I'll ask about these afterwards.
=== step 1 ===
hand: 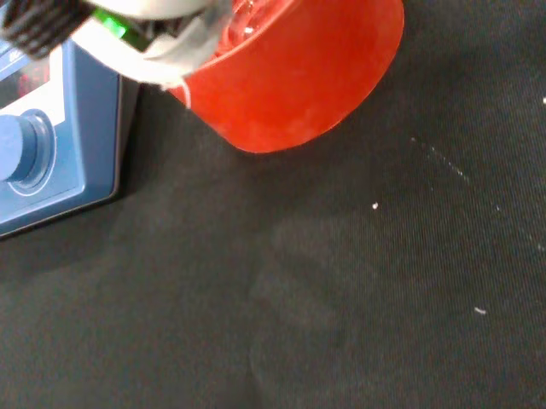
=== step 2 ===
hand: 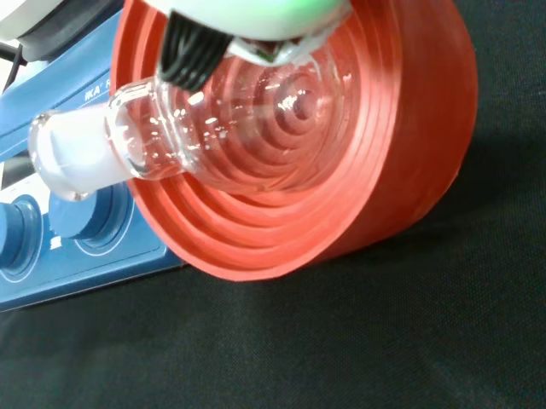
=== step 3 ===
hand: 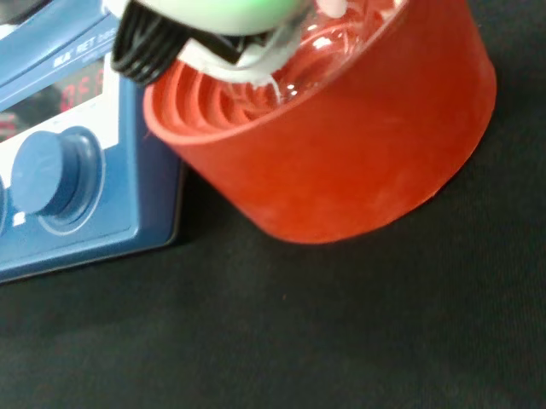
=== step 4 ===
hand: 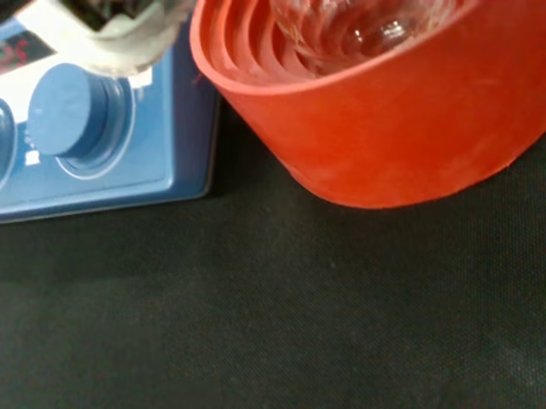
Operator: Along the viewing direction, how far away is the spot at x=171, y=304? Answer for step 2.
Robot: Approximately 20 cm
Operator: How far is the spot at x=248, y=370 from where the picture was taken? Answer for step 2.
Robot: Approximately 16 cm
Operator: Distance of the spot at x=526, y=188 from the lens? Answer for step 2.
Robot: Approximately 14 cm
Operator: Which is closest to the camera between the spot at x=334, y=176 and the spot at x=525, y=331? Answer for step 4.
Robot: The spot at x=525, y=331
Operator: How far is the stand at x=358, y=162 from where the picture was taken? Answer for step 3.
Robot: Approximately 12 cm
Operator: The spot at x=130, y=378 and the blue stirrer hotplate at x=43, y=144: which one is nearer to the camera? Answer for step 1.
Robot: The spot at x=130, y=378
